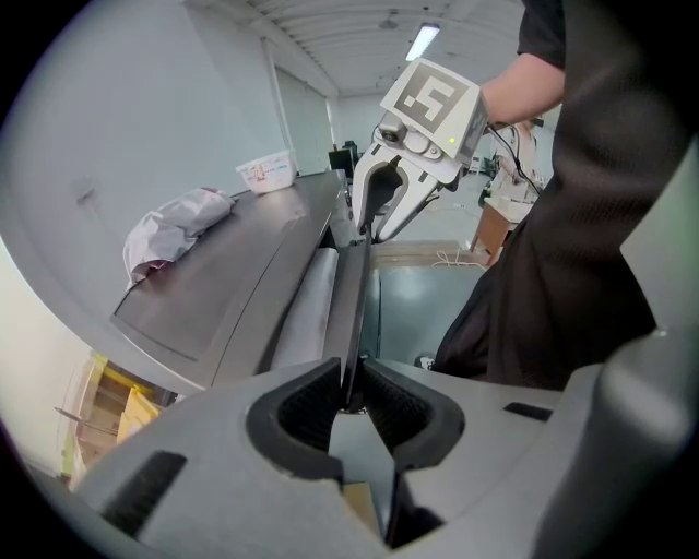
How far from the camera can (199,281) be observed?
0.171 meters

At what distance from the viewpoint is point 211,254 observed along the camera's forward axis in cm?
21.4

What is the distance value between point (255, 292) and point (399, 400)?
0.469 ft

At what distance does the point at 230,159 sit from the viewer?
0.896 meters

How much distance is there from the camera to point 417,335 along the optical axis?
37.71 inches

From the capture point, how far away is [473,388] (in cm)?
5.2

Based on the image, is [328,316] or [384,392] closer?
[384,392]

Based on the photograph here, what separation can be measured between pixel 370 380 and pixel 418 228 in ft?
7.348

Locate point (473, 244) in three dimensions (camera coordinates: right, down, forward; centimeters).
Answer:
(126.2, -34.2, 141.3)

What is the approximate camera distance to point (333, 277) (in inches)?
7.50

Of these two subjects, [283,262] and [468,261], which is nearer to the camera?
[283,262]

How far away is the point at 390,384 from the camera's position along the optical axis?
0.074 meters

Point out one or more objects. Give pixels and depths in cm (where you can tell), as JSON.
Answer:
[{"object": "tub", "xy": [267, 168], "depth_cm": 36.4}, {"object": "crumpled bag", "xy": [175, 223]}]

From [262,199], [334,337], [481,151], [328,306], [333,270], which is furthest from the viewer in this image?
[481,151]

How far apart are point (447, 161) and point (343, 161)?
125.14 inches

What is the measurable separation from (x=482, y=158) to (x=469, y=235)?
4.234 metres

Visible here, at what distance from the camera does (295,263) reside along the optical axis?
0.163 metres

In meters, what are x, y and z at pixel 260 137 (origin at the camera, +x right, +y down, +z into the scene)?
(-0.836, -1.341, 1.165)
